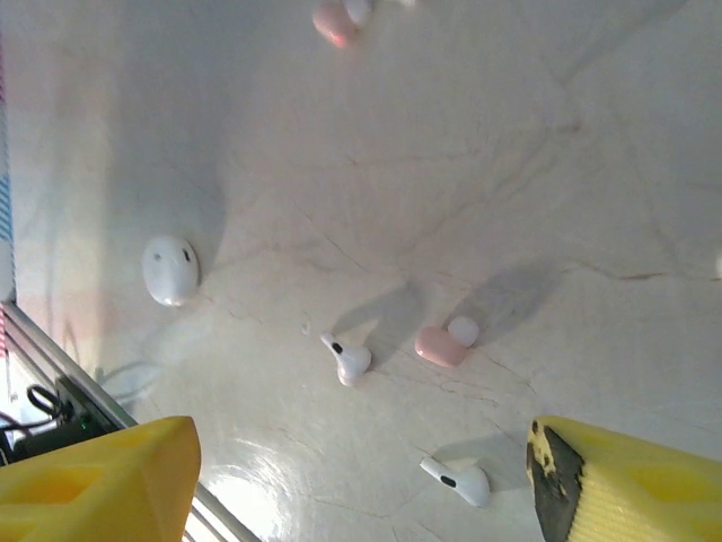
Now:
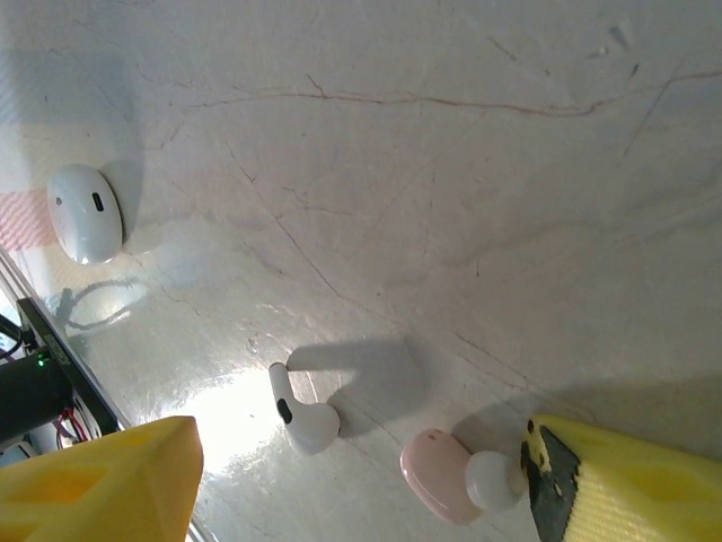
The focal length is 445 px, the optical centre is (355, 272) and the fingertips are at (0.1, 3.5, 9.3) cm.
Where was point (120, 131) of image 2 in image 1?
[206, 207]
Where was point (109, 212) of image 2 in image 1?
[193, 263]
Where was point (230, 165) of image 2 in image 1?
[295, 212]
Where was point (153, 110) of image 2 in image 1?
[238, 189]
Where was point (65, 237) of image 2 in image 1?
[159, 284]
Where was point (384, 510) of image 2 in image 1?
[403, 413]
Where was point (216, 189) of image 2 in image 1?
[283, 228]
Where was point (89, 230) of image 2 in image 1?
[179, 276]
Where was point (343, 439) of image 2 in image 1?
[372, 371]
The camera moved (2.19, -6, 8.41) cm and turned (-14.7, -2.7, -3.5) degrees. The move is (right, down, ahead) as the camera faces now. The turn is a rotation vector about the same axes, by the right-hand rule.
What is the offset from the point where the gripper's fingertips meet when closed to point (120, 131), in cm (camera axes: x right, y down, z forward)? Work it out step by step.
Same point in image 1: (206, 207)
Lens distortion: small
Corrected for the turn = (206, 207) rotated by (14.7, 2.7, 3.5) degrees = (227, 76)
Shift in x = 227 − 120 = 107 px
Pixels from centre = 227 − 355 = -128 px
Depth = (focal length × move right − pixels from centre × move ahead) ÷ shift = (445 × 2.19 − (-128) × 8.41) ÷ 107 = (974.55 − (-1076.48)) ÷ 107 = 2051.03 ÷ 107 = 19.2 cm
Right of the camera = (x − centre x) × depth ÷ focal length = (120 − 355) × 19.2 ÷ 445 = -10.1 cm
Down from the camera = (y − centre y) × depth ÷ focal length = (131 − 272) × 19.2 ÷ 445 = -6.1 cm
From the fingertips = (right, down, depth) − fingertips = (-10.1, -6.1, 19.2) − (0.1, 3.5, 9.3) = (-10.2, -9.6, 9.9) cm
Between the fingers? no
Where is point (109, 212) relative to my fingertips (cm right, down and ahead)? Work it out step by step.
Same point in image 1: (193, 263)
Lens distortion: small
Corrected for the turn = (193, 263) rotated by (14.7, 2.7, 3.5) degrees = (215, 137)
Shift in x = 215 − 109 = 106 px
Pixels from centre = 215 − 355 = -140 px
Depth = (focal length × move right − pixels from centre × move ahead) ÷ shift = (445 × 2.19 − (-140) × 8.41) ÷ 106 = (974.55 − (-1177.4)) ÷ 106 = 2151.95 ÷ 106 = 20.3 cm
Right of the camera = (x − centre x) × depth ÷ focal length = (109 − 355) × 20.3 ÷ 445 = -11.2 cm
Down from the camera = (y − centre y) × depth ÷ focal length = (212 − 272) × 20.3 ÷ 445 = -2.7 cm
From the fingertips = (right, down, depth) − fingertips = (-11.2, -2.7, 20.3) − (0.1, 3.5, 9.3) = (-11.3, -6.2, 11.0) cm
Between the fingers? no
